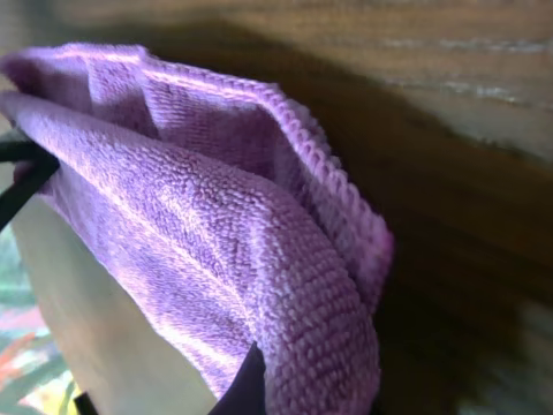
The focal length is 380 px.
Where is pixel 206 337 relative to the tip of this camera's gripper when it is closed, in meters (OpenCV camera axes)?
(-0.028, 0.012, 0.041)

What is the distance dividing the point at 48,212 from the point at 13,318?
40.05 inches

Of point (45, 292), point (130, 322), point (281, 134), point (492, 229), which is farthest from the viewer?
point (45, 292)

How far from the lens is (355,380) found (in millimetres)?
67

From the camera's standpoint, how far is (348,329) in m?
0.070

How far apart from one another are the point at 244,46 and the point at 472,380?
90 millimetres

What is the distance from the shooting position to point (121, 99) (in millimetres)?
142

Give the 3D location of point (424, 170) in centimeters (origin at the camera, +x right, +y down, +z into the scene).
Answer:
(2.7, -0.7, 6.6)

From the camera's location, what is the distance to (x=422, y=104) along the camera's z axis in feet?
0.207

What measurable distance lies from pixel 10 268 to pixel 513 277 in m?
1.330

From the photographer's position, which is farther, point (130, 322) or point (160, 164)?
point (130, 322)

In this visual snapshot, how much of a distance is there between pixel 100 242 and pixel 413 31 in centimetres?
18.5

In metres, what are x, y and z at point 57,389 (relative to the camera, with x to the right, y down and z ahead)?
(-0.781, 0.647, 1.351)

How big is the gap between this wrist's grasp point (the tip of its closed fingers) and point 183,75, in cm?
7.9

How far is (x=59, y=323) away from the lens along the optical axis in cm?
63.5

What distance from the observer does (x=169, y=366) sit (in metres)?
0.232

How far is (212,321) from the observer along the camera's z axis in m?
0.133

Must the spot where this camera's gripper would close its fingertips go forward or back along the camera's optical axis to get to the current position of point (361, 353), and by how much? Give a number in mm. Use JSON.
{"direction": "back", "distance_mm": 25}

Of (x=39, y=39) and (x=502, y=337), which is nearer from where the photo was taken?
(x=502, y=337)

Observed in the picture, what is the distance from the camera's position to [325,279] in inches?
2.86

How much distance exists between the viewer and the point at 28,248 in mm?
647

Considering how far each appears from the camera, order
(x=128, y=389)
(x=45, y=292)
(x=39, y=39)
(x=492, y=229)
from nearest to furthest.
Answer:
1. (x=492, y=229)
2. (x=39, y=39)
3. (x=128, y=389)
4. (x=45, y=292)

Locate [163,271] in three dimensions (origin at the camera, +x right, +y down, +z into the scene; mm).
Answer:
(-46, 26, 153)

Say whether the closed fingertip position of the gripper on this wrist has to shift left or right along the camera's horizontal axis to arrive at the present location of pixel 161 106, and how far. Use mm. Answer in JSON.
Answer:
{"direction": "left", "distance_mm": 39}

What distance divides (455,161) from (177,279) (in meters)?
0.113

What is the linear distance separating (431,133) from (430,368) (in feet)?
0.164

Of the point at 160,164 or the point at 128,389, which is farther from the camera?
the point at 128,389
